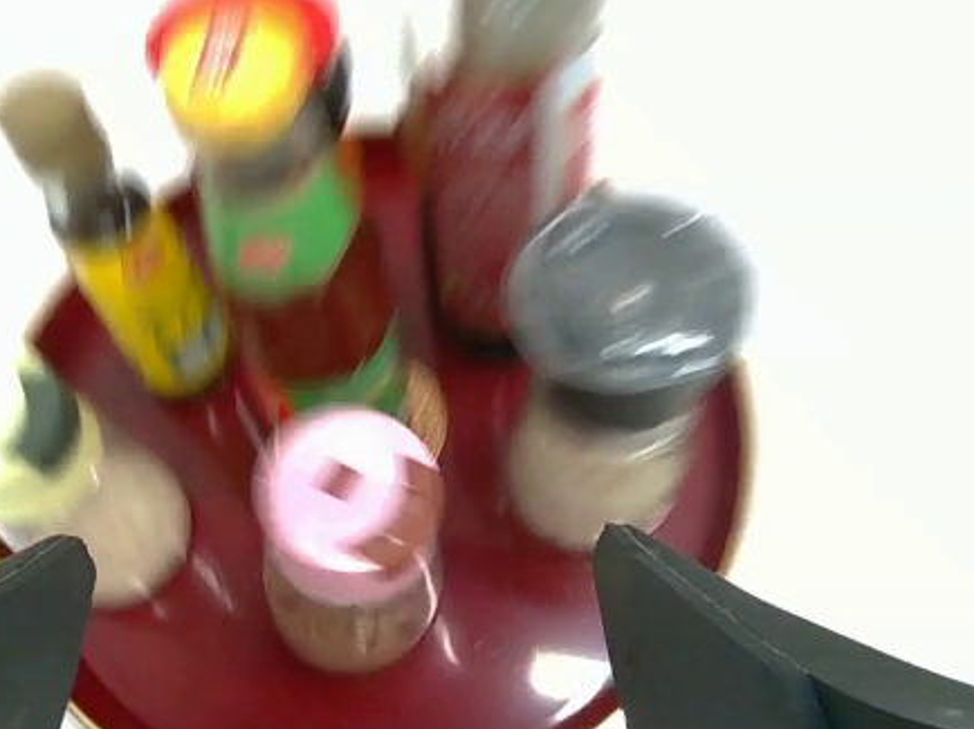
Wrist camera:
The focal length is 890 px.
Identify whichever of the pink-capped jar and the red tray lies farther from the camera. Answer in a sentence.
Between the pink-capped jar and the red tray, the greater distance from the camera belongs to the red tray.

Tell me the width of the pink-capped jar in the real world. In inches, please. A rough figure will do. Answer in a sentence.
The physical width of the pink-capped jar comes out to 2 inches.

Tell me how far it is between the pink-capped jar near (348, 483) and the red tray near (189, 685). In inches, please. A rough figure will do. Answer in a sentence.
The direct distance between the pink-capped jar near (348, 483) and the red tray near (189, 685) works out to 6 inches.

